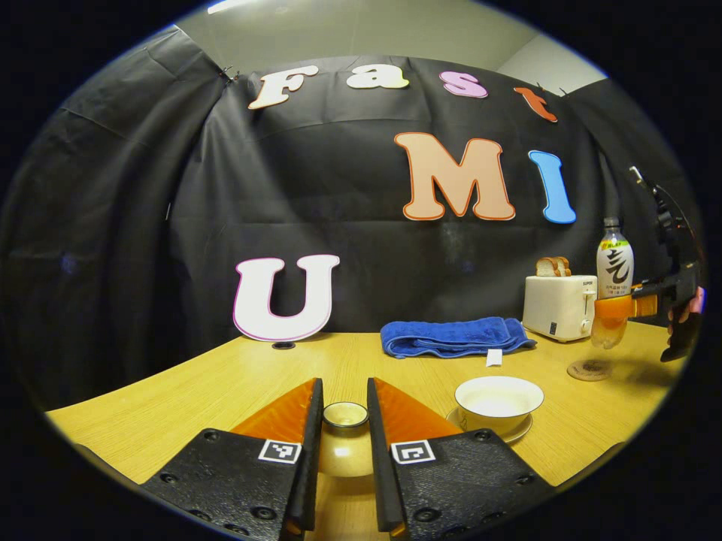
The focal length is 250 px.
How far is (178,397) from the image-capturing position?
0.737 ft

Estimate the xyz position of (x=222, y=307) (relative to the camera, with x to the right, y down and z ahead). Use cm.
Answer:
(-46.4, 14.2, 70.3)

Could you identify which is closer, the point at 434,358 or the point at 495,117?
the point at 434,358

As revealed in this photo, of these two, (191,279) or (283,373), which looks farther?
(191,279)

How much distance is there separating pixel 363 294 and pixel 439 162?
1.842 feet

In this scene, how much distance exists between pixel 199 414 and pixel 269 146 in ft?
3.188

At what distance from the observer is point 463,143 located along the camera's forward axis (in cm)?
69.2

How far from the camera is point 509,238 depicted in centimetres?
71.3

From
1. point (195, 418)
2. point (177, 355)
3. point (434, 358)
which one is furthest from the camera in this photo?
point (177, 355)

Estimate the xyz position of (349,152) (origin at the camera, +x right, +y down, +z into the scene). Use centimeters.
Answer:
(-3.6, -46.1, 74.0)

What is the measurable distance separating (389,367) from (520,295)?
0.592m

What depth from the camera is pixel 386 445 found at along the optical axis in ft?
0.224

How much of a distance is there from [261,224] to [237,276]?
0.742 feet

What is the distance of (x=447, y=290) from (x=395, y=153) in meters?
0.548

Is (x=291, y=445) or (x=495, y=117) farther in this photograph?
(x=495, y=117)

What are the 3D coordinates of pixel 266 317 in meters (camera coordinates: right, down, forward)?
(-0.269, 0.153, 0.639)

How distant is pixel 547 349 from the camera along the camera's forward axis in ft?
1.400

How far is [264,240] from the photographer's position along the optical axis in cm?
79.5

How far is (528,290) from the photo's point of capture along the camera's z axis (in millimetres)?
648

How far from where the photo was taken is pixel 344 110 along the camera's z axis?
73.4cm

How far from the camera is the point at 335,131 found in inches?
29.20

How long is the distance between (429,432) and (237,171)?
100.4 cm

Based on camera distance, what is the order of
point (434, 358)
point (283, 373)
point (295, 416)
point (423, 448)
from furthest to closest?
point (434, 358)
point (283, 373)
point (295, 416)
point (423, 448)
